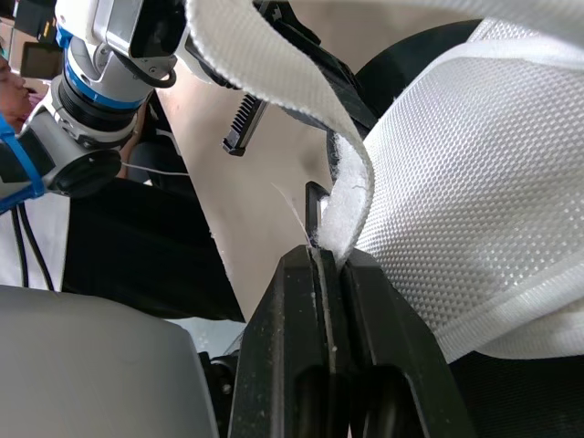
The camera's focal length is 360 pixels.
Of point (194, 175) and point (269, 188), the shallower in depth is point (269, 188).
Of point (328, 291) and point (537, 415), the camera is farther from point (537, 415).
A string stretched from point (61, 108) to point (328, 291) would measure 0.28 m.
